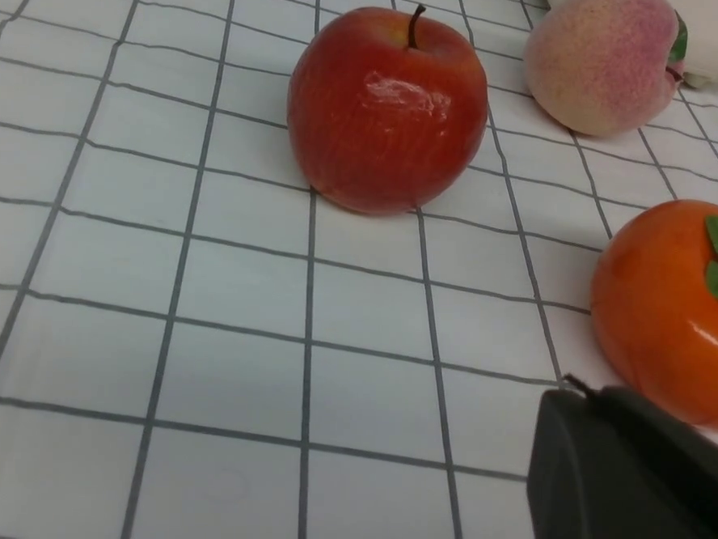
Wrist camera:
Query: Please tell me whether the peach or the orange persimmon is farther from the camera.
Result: the peach
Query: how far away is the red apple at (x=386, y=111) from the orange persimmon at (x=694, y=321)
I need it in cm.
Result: ~11.9 cm
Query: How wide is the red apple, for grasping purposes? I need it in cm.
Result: ~7.4 cm
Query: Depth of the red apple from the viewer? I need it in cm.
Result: ~25.3 cm
